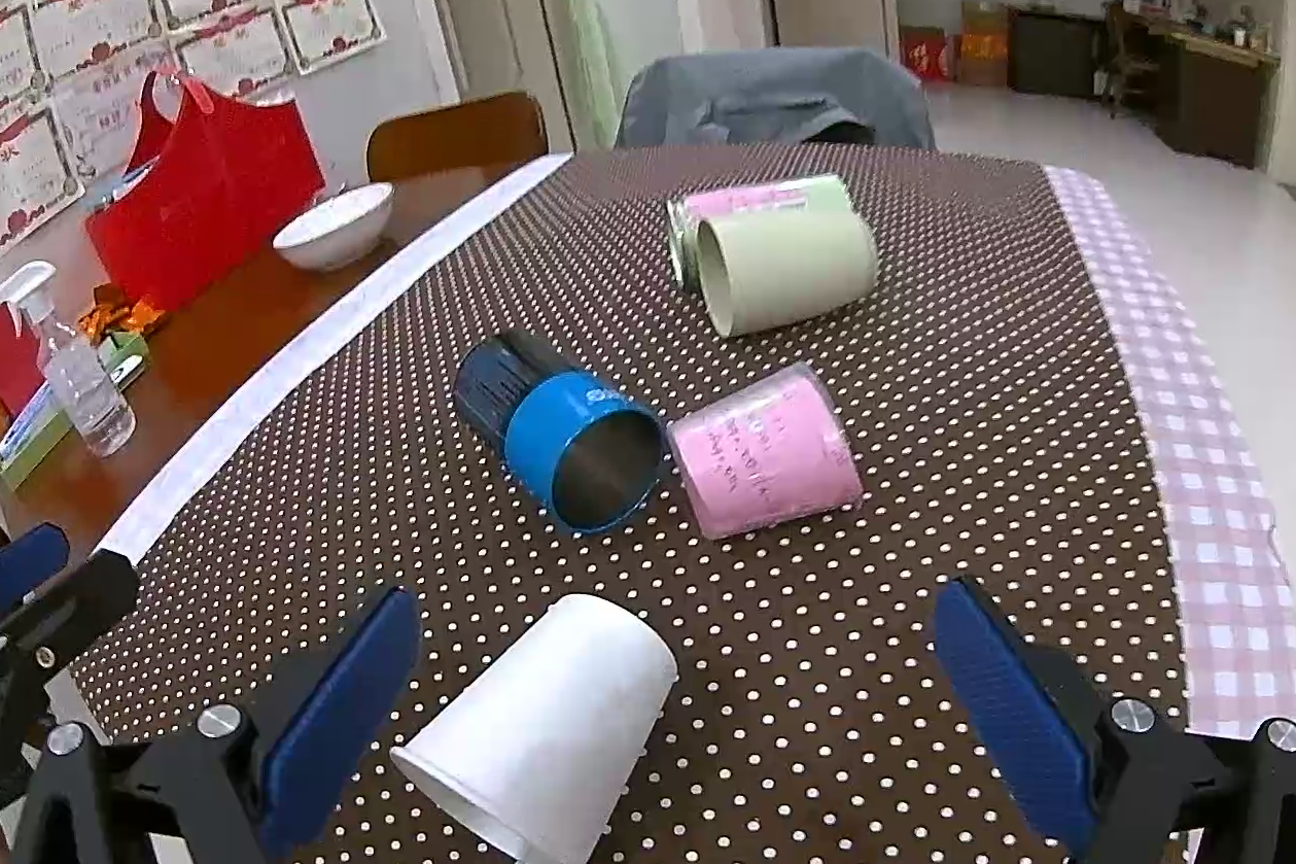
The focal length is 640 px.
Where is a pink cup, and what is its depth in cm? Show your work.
Pixel: (765, 456)
Opposite edges: (685, 487), (841, 427)
Size in pixels = sqrt((841 - 685)^2 + (487 - 427)^2) = 167 px
Real size: about 6.9 cm
Distance from the camera = focal length * real size / size in pixels = 640 * 6.9 / 167 = 26.4 cm
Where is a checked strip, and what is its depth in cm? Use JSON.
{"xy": [1197, 430], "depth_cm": 28.3}
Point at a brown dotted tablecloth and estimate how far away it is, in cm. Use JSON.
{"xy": [930, 389], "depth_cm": 35.3}
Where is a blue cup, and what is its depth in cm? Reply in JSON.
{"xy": [569, 436], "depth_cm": 27.1}
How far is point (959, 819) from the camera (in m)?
0.173
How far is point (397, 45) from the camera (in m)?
1.326
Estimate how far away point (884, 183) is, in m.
0.605
